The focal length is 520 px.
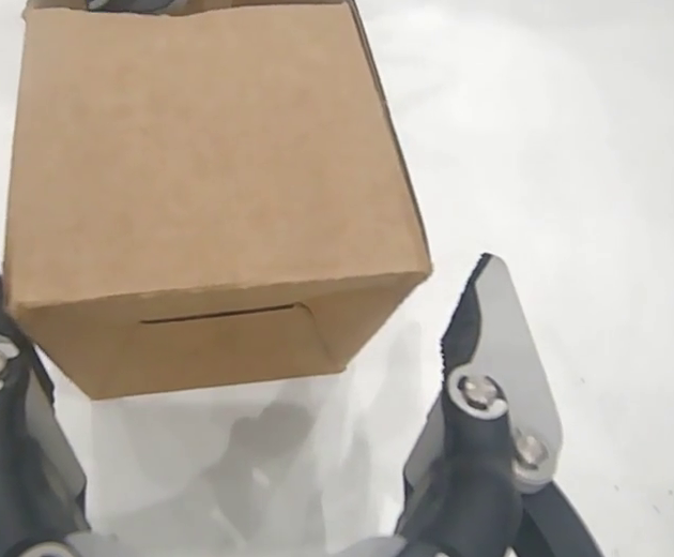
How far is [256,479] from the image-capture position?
15.1 centimetres

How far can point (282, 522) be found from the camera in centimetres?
14.8

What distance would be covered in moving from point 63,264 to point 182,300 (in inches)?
0.83

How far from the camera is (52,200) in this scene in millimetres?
85

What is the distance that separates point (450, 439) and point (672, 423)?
0.465 feet

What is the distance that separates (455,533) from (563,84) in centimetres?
23.7

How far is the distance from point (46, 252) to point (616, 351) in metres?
0.189

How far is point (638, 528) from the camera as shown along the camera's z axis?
0.173 meters

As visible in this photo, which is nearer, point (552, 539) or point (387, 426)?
point (552, 539)

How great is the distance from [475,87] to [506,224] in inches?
2.84

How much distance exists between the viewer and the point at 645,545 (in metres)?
0.171

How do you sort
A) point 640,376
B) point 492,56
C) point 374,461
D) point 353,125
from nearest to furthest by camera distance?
1. point 353,125
2. point 374,461
3. point 640,376
4. point 492,56

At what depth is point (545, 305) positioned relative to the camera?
0.199 meters

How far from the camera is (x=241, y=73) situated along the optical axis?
0.108 m

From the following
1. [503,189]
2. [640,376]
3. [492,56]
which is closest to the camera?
[640,376]

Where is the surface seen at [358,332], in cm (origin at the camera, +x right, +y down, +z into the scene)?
(0.5, 1.3, 12.7)

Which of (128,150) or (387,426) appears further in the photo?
(387,426)

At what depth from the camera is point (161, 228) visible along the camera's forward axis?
87mm

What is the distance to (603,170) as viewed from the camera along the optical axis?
0.769 feet

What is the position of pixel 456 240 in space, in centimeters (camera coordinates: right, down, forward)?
(4.4, -1.5, 20.3)

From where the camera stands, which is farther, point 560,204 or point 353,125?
point 560,204

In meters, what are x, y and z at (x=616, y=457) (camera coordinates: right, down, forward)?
(0.088, 0.057, 0.181)
